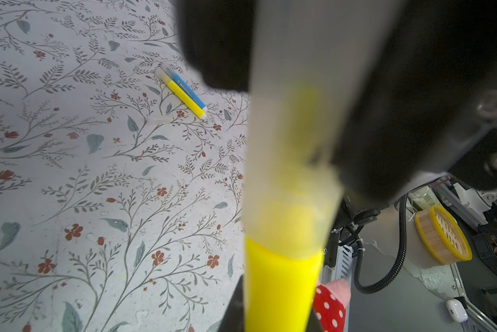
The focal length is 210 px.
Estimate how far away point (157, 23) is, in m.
0.492
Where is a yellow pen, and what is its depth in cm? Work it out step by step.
Pixel: (161, 75)
Edge pixels: (155, 69), (205, 118)
Size in the image = √((205 - 155)² + (118 - 69)²) = 70 px
True size ≈ 13.1 cm
Depth = focal length × true size / size in the image = 210 × 13.1 / 70 = 39.3 cm
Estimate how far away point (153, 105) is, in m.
0.376
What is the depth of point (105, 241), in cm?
24.9
